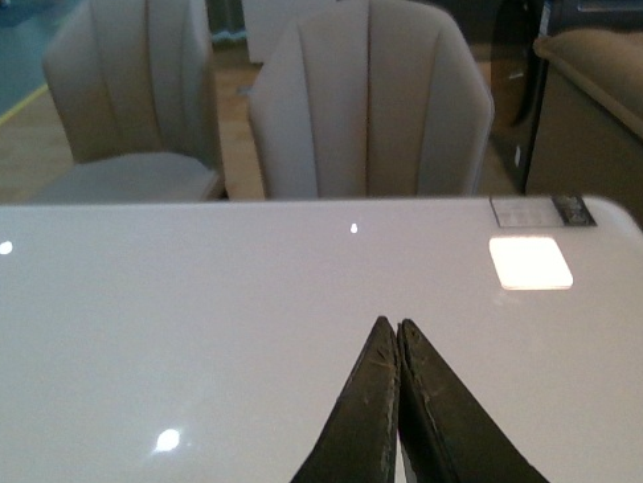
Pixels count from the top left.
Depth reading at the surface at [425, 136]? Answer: 99.6 centimeters
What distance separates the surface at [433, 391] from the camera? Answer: 7.9 centimeters
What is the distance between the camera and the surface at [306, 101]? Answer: 98.6 centimeters
